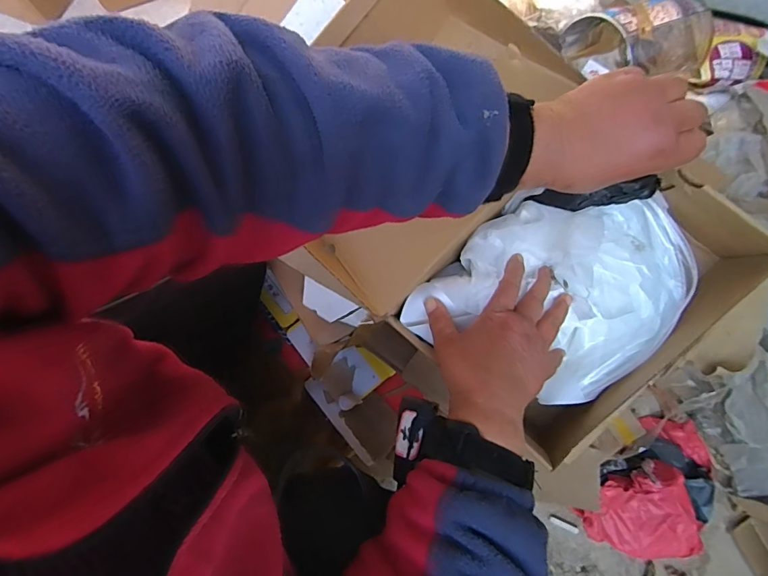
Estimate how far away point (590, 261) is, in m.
0.38
